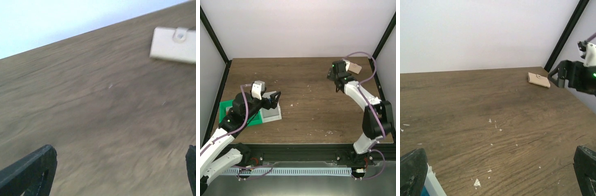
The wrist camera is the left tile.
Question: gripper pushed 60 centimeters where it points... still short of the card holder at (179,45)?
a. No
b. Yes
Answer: a. No

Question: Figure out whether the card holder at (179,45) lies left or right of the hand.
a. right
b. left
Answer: a. right

